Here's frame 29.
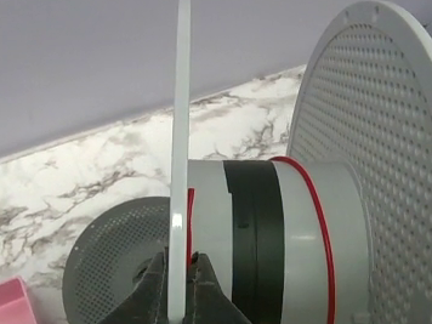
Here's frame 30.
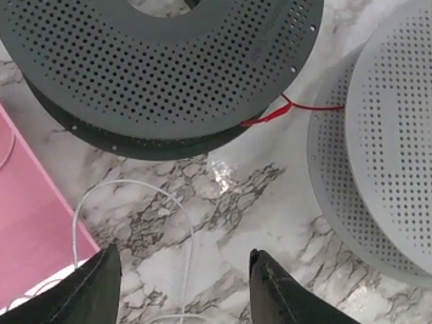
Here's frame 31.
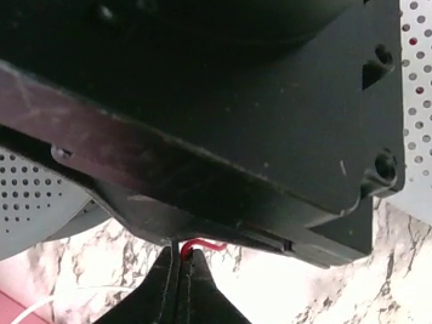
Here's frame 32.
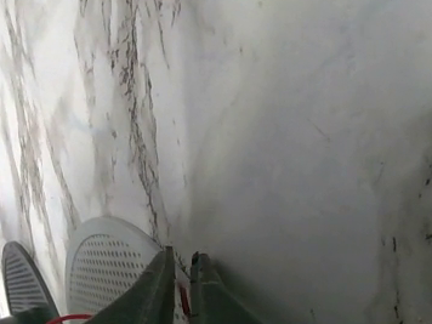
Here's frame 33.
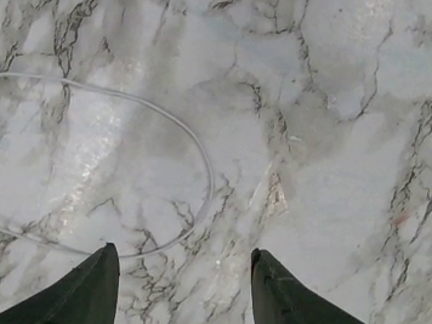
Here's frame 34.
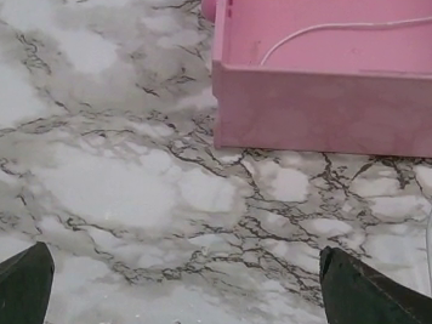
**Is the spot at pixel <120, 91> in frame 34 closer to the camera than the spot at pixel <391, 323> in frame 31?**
no

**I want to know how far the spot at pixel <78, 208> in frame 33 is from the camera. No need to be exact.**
27 cm

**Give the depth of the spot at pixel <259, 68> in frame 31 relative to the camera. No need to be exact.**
6 cm

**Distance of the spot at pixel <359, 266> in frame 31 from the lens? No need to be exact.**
21 cm

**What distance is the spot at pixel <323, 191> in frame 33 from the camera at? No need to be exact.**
28 cm

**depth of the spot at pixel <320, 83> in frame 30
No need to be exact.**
36 cm

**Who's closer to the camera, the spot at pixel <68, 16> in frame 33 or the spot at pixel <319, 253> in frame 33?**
the spot at pixel <68, 16> in frame 33

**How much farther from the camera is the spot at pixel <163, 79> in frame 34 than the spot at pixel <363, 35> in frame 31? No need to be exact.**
23 cm

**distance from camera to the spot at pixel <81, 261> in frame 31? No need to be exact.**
24 cm

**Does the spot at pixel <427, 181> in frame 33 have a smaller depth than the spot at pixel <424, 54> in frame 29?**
no

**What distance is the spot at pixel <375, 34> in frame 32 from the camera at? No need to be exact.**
9 cm

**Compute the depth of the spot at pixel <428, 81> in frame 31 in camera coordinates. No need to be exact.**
14 cm

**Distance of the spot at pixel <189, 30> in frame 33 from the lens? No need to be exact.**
25 cm

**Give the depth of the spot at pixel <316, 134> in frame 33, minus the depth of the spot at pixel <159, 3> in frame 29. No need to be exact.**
-25 cm

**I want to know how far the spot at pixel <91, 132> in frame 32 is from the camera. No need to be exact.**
21 cm

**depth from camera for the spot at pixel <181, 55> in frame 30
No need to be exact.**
28 cm

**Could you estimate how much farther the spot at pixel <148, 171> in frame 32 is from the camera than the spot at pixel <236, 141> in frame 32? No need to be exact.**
4 cm

